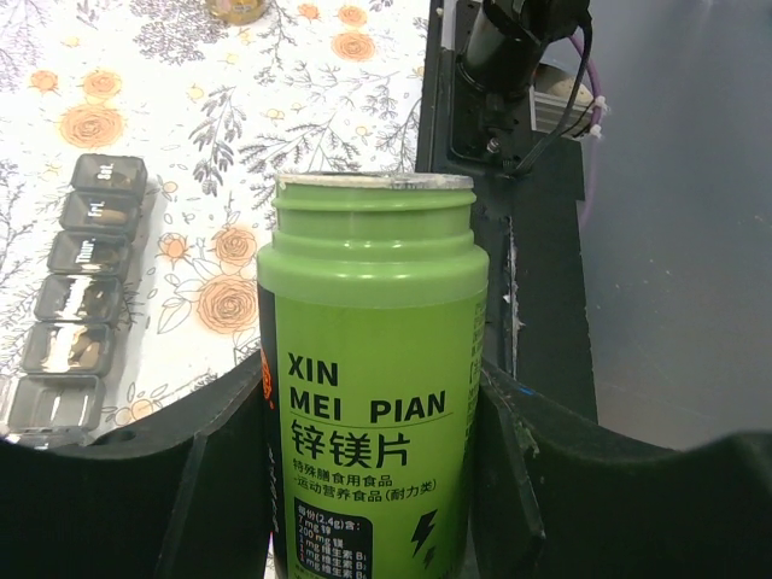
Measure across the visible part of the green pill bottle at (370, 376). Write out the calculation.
Physical size: about 4.4 cm
Opposite edges: (263, 376), (478, 376)
Size in pixels = 478 - 263 = 215 px
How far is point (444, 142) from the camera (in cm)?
37.4
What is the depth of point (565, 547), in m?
0.064
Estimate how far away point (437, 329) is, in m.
0.086
